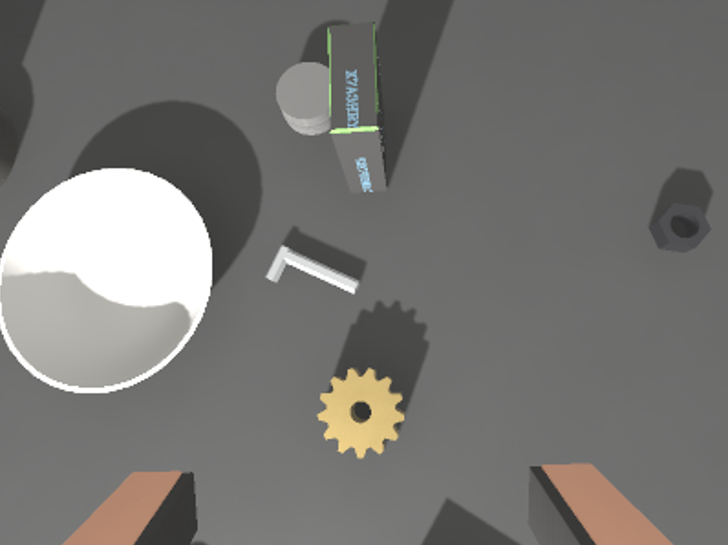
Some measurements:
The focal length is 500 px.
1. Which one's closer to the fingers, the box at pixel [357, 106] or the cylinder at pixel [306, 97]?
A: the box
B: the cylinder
A
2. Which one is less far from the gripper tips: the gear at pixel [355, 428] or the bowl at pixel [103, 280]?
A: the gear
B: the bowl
A
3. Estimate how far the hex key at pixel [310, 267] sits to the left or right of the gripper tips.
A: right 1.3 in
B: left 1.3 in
B
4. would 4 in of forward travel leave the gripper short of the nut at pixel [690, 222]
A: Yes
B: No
A
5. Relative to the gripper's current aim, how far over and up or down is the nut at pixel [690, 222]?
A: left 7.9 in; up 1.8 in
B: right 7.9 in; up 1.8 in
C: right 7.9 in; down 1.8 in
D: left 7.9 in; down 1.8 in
B
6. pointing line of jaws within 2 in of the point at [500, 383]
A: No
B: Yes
A
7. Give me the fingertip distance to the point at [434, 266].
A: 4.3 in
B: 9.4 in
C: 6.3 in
B
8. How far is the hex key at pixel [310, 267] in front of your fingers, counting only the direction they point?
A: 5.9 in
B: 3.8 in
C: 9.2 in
C
